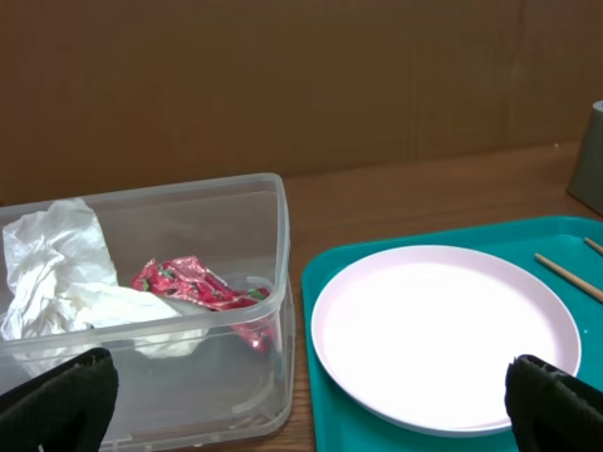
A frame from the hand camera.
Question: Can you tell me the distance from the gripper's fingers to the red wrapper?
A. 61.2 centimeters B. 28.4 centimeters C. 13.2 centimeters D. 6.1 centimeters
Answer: B. 28.4 centimeters

